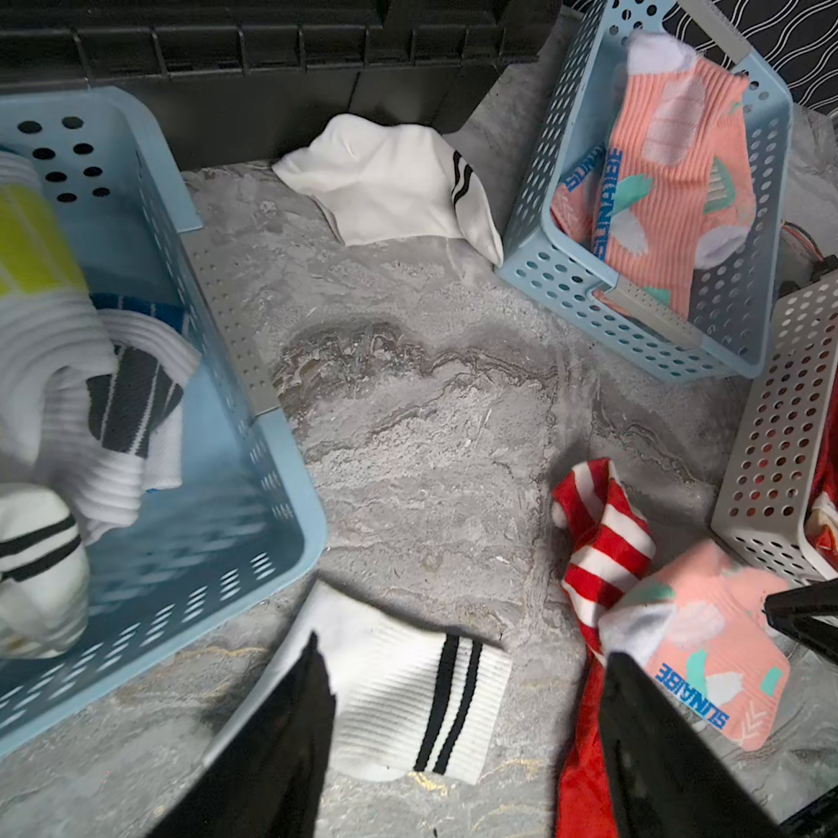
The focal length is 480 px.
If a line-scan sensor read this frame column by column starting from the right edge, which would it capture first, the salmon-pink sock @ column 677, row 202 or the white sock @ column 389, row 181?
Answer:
the salmon-pink sock
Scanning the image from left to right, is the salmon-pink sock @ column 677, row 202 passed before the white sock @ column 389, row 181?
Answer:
no
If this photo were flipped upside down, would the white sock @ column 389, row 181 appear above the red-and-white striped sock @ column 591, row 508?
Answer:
no
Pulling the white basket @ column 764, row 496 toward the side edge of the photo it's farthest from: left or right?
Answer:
left
